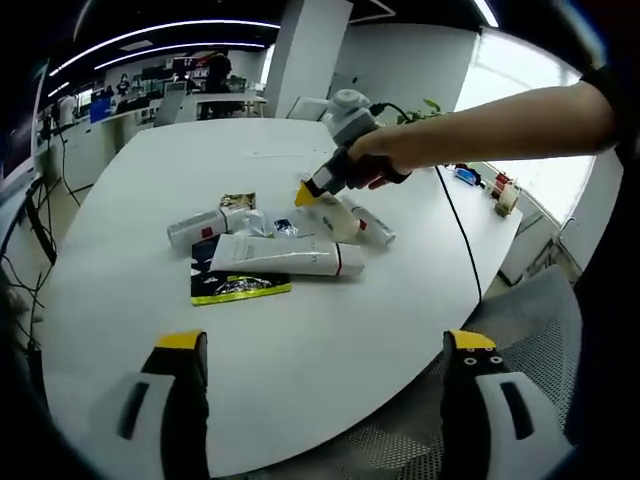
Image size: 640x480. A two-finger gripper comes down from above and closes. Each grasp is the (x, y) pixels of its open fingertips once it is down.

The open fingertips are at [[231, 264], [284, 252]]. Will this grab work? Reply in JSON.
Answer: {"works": false, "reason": "too_narrow"}

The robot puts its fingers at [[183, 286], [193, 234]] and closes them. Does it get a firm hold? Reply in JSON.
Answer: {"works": false, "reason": "finger_hits_object"}

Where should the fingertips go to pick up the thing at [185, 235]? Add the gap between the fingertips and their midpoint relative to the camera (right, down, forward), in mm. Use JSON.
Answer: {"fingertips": [[244, 285], [246, 233]], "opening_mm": 90, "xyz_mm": [-101, 22, 255]}

